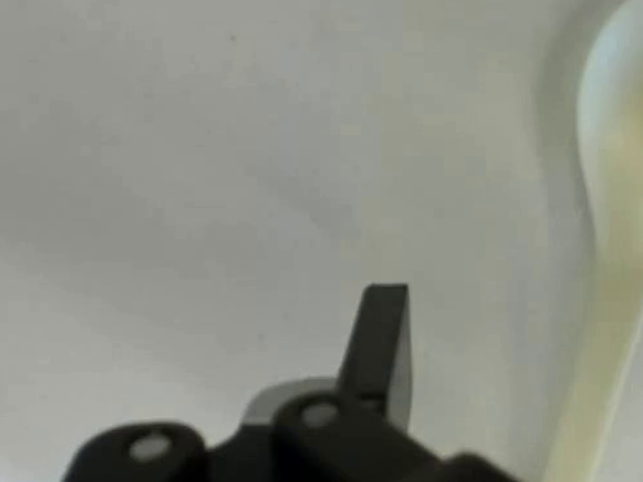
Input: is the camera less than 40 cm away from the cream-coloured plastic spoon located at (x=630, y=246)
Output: Yes.
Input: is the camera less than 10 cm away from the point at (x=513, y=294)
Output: No.
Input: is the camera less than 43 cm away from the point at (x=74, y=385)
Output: Yes.
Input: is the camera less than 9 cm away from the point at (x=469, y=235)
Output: No.
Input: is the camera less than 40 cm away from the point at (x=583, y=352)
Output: Yes.
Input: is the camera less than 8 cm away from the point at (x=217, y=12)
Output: No.
